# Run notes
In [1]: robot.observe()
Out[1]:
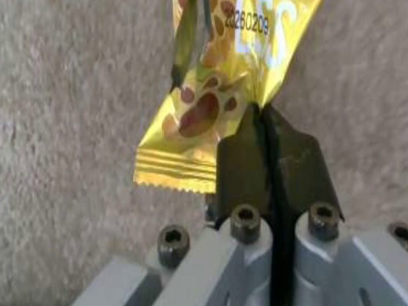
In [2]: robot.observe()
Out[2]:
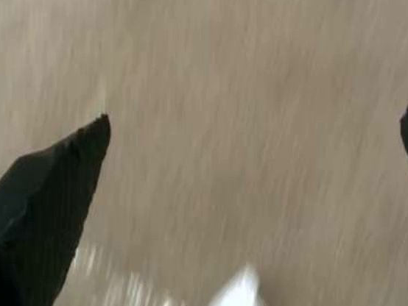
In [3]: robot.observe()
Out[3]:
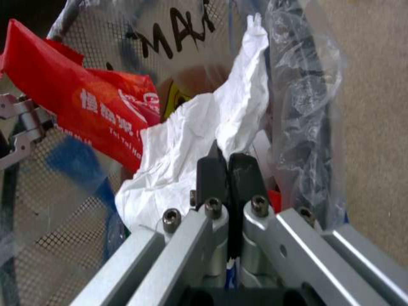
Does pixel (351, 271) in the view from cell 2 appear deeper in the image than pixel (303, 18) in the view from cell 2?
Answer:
No
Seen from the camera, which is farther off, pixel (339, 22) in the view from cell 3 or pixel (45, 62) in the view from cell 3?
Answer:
Pixel (339, 22) in the view from cell 3
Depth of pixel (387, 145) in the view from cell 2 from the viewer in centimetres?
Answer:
38.9 cm
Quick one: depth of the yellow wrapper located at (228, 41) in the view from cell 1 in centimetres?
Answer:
13.0 cm
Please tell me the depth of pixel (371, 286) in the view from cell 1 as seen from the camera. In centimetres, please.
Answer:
7.1 cm
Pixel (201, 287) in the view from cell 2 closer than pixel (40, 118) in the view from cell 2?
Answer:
Yes
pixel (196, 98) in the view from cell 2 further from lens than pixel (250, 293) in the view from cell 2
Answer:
Yes
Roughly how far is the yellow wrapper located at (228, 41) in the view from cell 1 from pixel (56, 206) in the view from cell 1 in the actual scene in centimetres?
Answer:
11.9 cm
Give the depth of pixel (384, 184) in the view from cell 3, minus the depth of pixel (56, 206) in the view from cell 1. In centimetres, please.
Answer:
21.0 cm
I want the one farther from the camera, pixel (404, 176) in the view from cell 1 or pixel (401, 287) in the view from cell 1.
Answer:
Pixel (404, 176) in the view from cell 1
